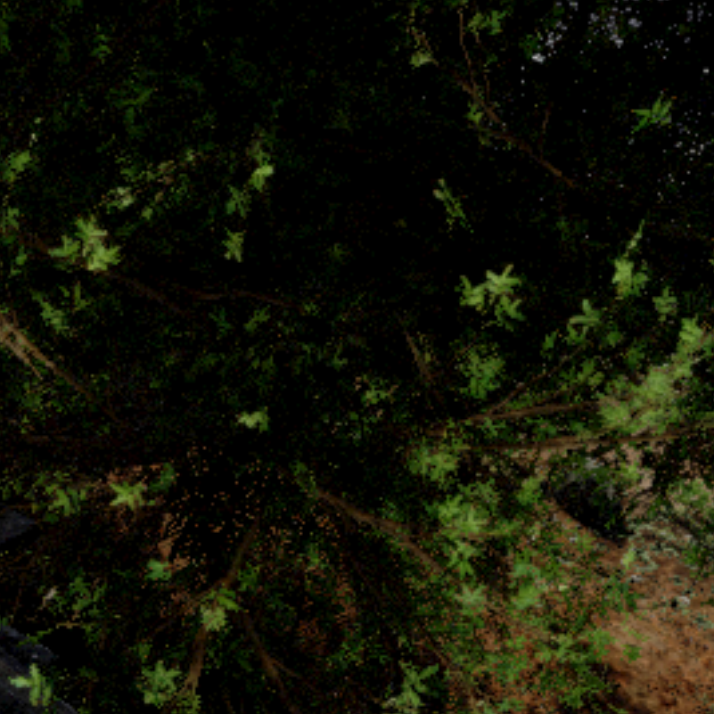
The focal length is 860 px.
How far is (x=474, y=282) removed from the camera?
9.95ft

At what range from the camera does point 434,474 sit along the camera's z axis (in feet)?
6.79

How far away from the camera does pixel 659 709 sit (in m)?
8.83

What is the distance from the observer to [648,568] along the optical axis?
35.1 ft

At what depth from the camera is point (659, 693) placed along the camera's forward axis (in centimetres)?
902

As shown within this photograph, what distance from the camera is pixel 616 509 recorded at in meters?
11.3

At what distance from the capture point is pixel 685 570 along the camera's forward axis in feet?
35.5

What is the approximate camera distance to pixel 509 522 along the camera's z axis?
2098mm
